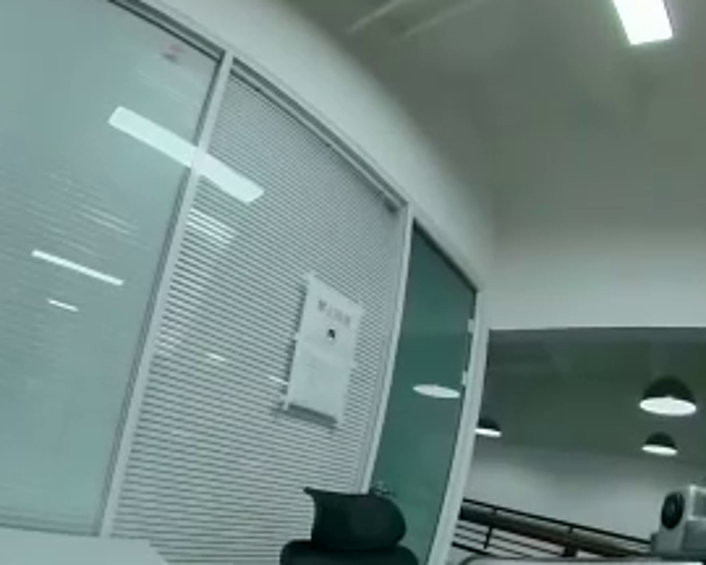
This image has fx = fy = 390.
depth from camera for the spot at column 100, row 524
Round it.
0.7 m
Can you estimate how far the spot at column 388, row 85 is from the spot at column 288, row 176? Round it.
1.3 m
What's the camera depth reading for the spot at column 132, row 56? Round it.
1.2 m
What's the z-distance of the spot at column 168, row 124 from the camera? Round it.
1.2 m
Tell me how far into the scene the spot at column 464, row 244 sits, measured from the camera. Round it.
2.9 m
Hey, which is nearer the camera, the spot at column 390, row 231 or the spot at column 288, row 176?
The spot at column 288, row 176
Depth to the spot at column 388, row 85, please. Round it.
2.6 m
